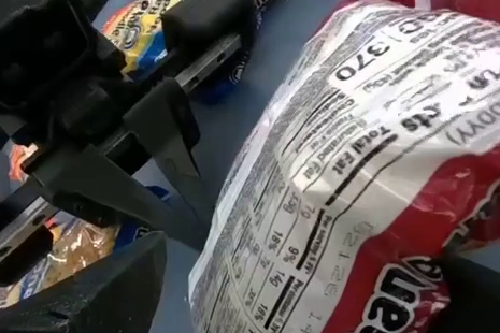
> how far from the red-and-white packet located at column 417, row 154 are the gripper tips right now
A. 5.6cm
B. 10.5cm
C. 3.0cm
A
